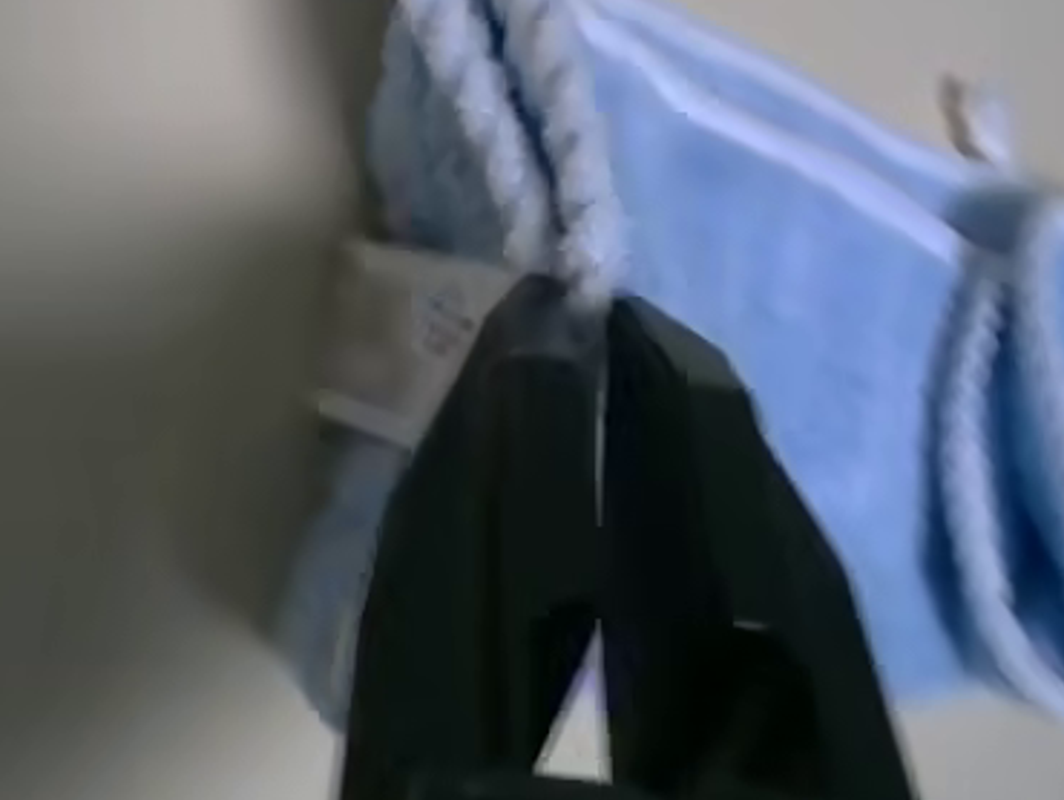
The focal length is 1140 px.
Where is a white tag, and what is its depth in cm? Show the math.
Location: (409, 309)
Edges: (390, 438), (433, 253)
Size in pixels = √((433 − 390)² + (438 − 253)²) = 190 px
Actual size ≈ 2.5 cm
Depth = focal length × actual size / size in pixels = 1140 × 2.5 / 190 = 15.0 cm
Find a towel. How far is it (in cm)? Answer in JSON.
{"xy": [967, 343], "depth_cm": 27.2}
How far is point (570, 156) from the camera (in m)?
0.138
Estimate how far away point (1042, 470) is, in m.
0.274
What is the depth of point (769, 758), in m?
0.081
